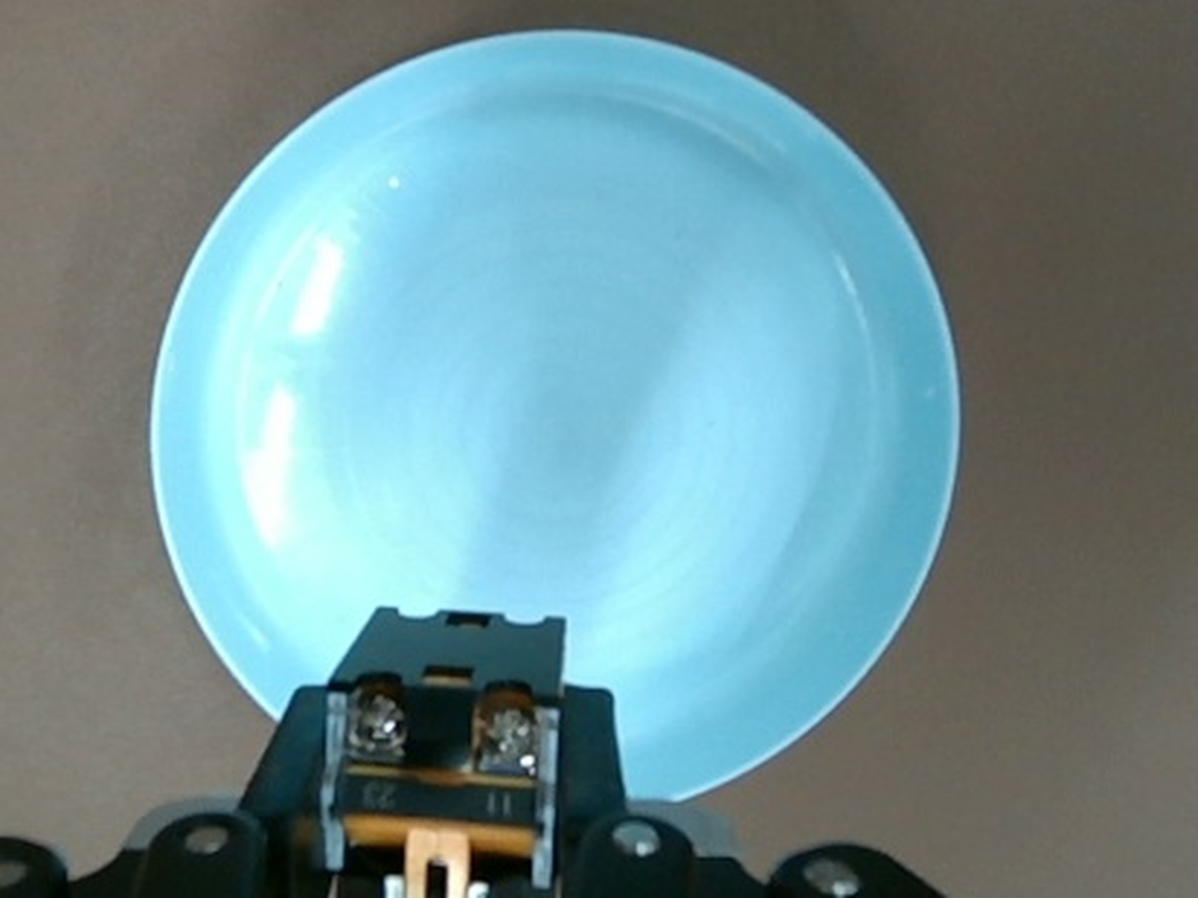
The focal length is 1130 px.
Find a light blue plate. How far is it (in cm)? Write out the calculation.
Pixel: (562, 329)
Opposite edges: (173, 312), (948, 485)
Apparent size = √((948 − 173)² + (485 − 312)²) = 794 px
Actual size ≈ 18.2 cm
Depth = focal length × actual size ÷ apparent size = 1130 × 18.2 ÷ 794 = 25.9 cm
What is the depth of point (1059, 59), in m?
0.269
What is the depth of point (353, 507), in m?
0.267
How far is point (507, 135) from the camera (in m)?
0.256
